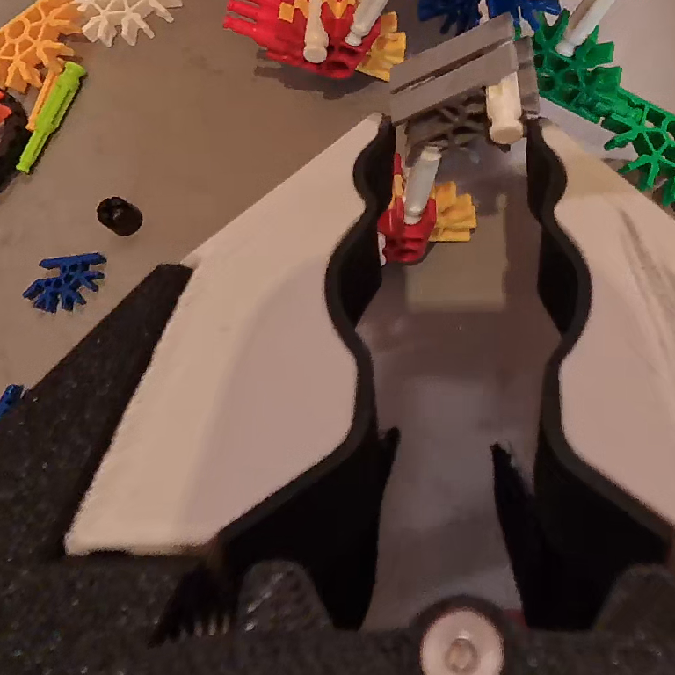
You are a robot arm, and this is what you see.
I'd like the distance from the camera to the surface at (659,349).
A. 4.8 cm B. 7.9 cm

B

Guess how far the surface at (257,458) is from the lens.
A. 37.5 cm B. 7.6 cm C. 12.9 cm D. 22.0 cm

B

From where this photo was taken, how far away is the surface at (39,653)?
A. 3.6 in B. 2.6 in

B

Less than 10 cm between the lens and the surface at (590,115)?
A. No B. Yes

A

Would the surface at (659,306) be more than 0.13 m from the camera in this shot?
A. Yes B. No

B

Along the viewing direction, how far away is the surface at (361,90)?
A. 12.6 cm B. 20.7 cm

B

